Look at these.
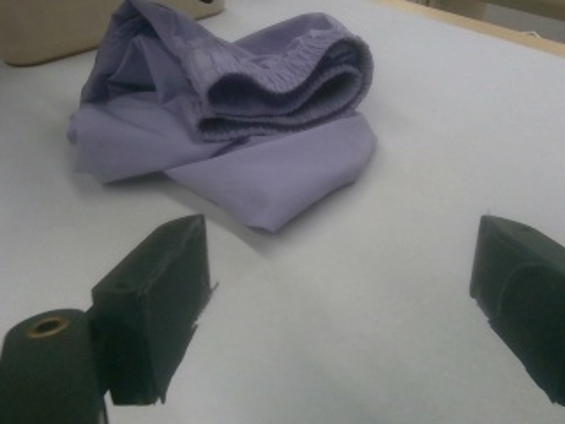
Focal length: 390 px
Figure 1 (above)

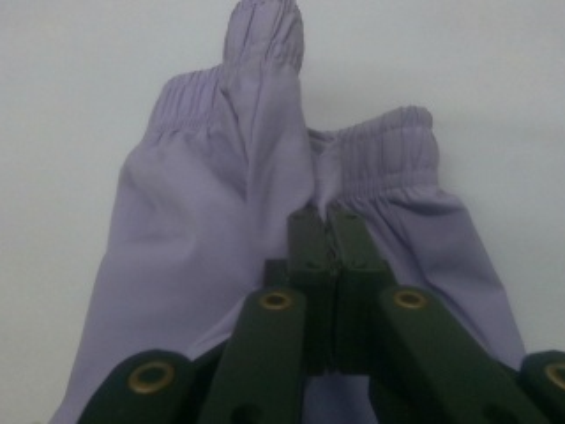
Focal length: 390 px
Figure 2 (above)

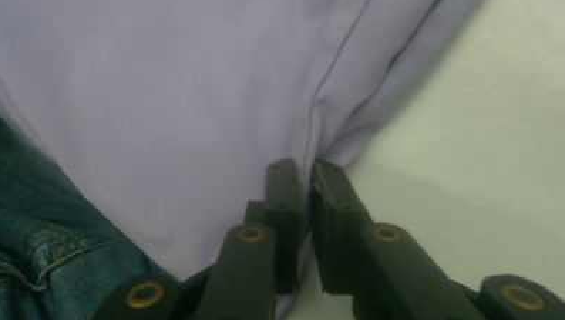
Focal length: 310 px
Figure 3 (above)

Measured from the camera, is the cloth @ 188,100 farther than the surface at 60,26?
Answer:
no
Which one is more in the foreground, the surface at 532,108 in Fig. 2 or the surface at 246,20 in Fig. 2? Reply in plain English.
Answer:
Measured from the camera, the closer of the surface at 532,108 in Fig. 2 and the surface at 246,20 in Fig. 2 is the surface at 246,20 in Fig. 2.
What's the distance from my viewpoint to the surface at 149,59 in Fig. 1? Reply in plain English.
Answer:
The camera sees the surface at 149,59 in Fig. 1 at a depth of 25.9 cm.
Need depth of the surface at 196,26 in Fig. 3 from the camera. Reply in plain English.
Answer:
The surface at 196,26 in Fig. 3 sits 13.2 cm from the camera.
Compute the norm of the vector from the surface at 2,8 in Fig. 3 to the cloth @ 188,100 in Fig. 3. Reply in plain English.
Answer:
The straight-line distance between the surface at 2,8 in Fig. 3 and the cloth @ 188,100 in Fig. 3 is 13.9 cm.
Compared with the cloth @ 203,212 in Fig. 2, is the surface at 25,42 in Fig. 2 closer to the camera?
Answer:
no
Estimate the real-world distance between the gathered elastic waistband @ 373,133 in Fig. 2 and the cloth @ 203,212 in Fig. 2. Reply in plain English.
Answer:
The cloth @ 203,212 in Fig. 2 lies at a distance from the gathered elastic waistband @ 373,133 in Fig. 2 of about 8.0 cm.
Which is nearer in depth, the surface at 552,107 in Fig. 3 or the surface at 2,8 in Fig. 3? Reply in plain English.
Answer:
Out of the surface at 552,107 in Fig. 3 and the surface at 2,8 in Fig. 3, closest to the camera is the surface at 552,107 in Fig. 3.
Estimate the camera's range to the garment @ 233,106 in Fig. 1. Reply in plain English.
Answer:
The garment @ 233,106 in Fig. 1 appears at a camera distance of 23.5 cm.
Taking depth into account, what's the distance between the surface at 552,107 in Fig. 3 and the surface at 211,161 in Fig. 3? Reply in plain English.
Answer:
A string stretched from the surface at 552,107 in Fig. 3 to the surface at 211,161 in Fig. 3 would measure 12.0 cm.
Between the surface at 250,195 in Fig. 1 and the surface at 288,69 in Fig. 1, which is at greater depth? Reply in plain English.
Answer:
Of the surface at 250,195 in Fig. 1 and the surface at 288,69 in Fig. 1, the one sitting further away is the surface at 288,69 in Fig. 1.
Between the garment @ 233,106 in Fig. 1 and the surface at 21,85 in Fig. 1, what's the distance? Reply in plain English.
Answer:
The garment @ 233,106 in Fig. 1 and the surface at 21,85 in Fig. 1 sit about 23.3 cm from each other.
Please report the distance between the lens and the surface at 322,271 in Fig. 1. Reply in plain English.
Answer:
From where the picture was taken, the surface at 322,271 in Fig. 1 is about 19.6 cm away.
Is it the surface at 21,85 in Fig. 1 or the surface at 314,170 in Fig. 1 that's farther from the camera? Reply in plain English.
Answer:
Measured from the camera, the farther of the surface at 21,85 in Fig. 1 and the surface at 314,170 in Fig. 1 is the surface at 21,85 in Fig. 1.
